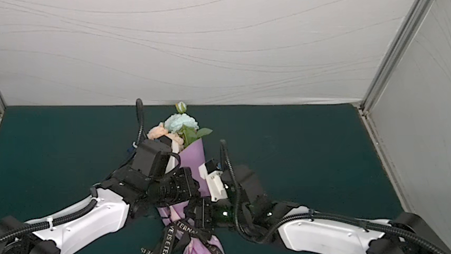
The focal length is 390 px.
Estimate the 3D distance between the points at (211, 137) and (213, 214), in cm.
35.9
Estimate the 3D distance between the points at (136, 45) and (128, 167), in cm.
50.0
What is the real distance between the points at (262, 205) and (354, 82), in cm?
71.2
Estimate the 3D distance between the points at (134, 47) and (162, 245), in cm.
55.3
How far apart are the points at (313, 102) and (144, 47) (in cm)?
60.1
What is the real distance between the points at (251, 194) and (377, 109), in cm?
78.3
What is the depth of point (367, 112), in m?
1.285
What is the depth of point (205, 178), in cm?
83.8
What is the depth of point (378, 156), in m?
1.148
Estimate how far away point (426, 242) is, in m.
0.460
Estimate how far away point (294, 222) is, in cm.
63.0
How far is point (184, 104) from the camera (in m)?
1.164
